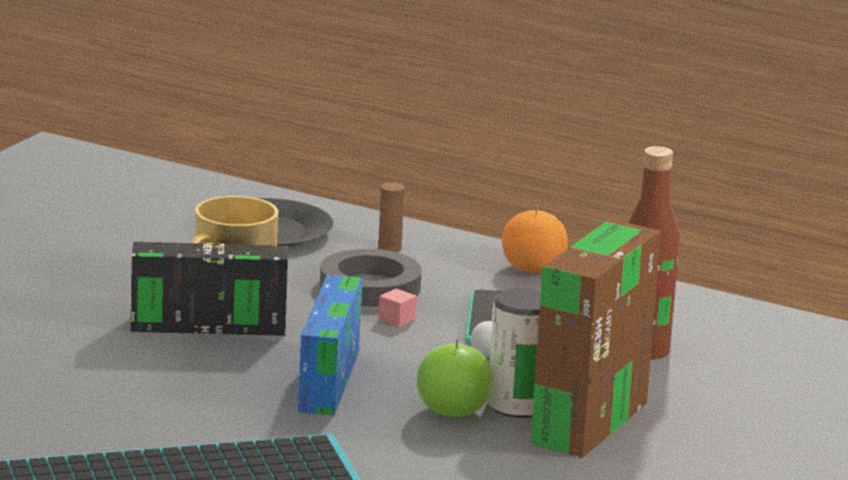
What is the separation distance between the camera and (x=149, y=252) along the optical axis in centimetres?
335.2

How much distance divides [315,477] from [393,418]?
0.196m

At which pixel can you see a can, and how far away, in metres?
(514, 351), 3.186 metres

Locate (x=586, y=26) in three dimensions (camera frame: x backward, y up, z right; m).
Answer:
(-7.180, 0.495, 0.377)

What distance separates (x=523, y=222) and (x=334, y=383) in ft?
1.512

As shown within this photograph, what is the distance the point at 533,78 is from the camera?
22.331 ft

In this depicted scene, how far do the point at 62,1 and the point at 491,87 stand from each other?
3.599 feet

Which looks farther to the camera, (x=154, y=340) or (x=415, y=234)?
(x=415, y=234)

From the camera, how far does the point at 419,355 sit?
11.005 ft

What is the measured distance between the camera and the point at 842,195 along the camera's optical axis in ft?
20.371

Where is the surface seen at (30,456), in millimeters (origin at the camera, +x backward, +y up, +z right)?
(-3076, -215, -391)

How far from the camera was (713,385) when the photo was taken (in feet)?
10.883

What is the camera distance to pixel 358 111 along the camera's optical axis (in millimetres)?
6545

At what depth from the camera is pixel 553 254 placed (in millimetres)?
3559

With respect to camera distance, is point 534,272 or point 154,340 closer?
point 154,340

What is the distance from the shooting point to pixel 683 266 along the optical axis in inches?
228.75

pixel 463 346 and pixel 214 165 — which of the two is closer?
pixel 463 346

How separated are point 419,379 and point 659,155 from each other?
1.195ft
